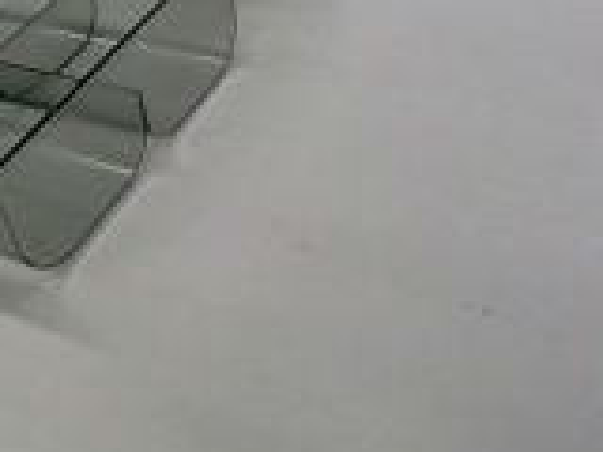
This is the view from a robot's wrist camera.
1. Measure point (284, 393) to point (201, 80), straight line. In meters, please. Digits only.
0.119
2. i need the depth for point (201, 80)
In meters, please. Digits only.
0.269
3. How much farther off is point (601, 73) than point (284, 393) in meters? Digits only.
0.077
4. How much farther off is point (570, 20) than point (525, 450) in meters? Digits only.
0.110
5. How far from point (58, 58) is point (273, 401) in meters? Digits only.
0.164
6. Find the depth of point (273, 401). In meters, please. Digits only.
0.191
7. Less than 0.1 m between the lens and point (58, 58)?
No.
